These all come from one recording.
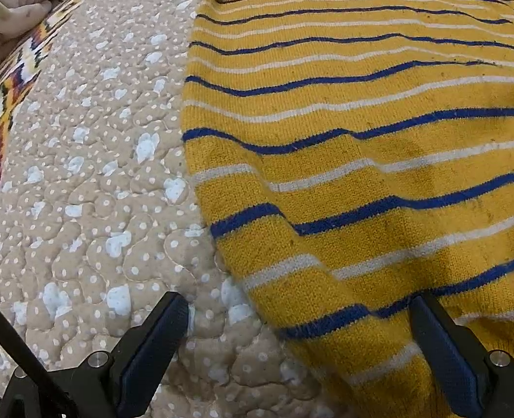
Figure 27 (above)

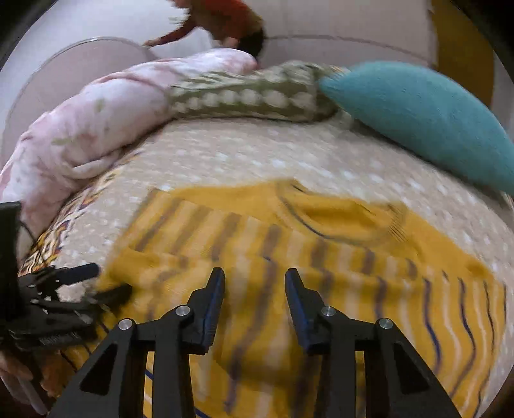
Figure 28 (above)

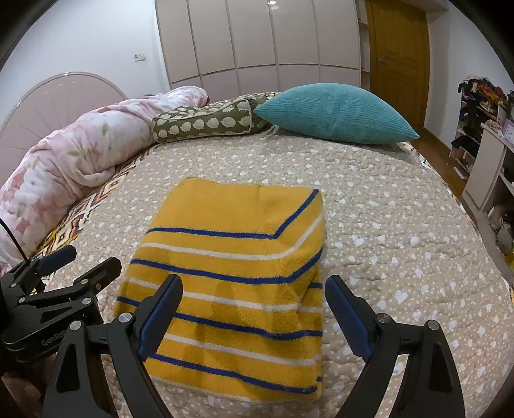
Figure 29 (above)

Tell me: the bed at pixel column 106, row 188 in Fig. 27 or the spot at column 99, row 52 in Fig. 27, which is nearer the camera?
bed at pixel column 106, row 188 in Fig. 27
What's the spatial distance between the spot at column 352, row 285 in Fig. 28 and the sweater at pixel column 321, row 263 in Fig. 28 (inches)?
1.2
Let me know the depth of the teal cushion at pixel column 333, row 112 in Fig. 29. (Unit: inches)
15.5
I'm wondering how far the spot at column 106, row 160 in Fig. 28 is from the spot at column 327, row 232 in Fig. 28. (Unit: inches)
20.9
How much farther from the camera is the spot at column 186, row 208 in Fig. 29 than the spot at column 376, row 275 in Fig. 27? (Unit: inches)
4.5
